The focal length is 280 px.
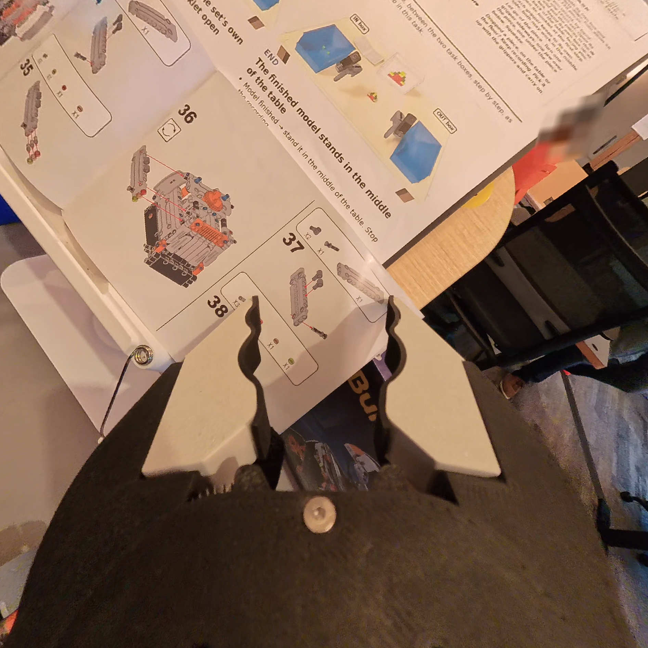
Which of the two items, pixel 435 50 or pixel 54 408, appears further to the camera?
pixel 54 408

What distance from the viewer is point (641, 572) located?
175.5cm

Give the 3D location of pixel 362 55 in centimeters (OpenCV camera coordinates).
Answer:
(2.2, -15.0, 15.6)

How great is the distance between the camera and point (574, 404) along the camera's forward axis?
2.38 m

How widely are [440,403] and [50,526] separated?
8.8 cm

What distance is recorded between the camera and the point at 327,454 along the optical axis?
0.790 feet

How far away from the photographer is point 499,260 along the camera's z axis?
1.11 meters

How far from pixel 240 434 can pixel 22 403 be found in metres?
0.31

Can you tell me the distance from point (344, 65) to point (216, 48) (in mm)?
75

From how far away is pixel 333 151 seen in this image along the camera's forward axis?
15.6 cm

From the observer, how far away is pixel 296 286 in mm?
156

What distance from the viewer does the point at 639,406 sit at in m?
3.16

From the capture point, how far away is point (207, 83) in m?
0.16

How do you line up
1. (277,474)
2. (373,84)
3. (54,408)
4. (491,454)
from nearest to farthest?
(491,454), (373,84), (54,408), (277,474)

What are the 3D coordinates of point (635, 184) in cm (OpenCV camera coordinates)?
(322.1, -142.6, 286.8)

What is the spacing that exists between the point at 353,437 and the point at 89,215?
0.22 meters

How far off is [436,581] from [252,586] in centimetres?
2.8

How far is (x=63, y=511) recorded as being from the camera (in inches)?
2.07

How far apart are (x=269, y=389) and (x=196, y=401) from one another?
0.277 ft

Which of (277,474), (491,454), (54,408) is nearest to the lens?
(491,454)

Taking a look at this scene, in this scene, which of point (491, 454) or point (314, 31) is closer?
point (491, 454)

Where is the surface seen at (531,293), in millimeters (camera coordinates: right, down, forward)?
(799, -114, 1061)

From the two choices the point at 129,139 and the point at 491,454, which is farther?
the point at 129,139
